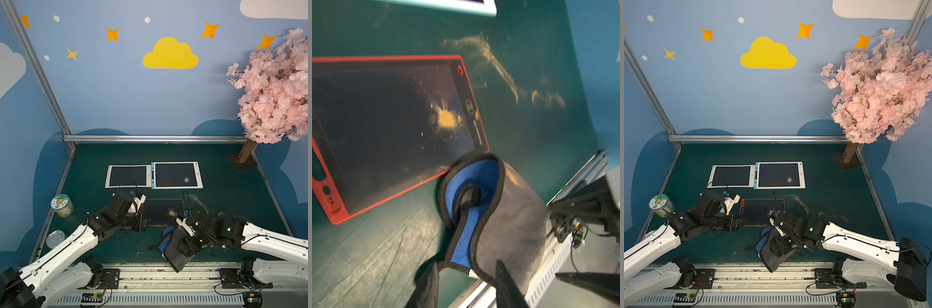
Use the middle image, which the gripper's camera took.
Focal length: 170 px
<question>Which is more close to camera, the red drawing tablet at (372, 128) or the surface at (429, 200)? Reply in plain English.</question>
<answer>Of the red drawing tablet at (372, 128) and the surface at (429, 200), the lower depth value goes to the red drawing tablet at (372, 128).</answer>
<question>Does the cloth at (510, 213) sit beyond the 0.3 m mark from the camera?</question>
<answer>No.</answer>
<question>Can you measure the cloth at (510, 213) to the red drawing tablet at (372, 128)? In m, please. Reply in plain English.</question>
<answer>A string stretched from the cloth at (510, 213) to the red drawing tablet at (372, 128) would measure 0.197 m.</answer>
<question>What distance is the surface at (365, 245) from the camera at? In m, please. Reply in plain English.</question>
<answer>Seen from the camera, the surface at (365, 245) lies at a depth of 0.174 m.</answer>
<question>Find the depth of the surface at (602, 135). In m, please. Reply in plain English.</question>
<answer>The camera depth at the surface at (602, 135) is 0.565 m.</answer>
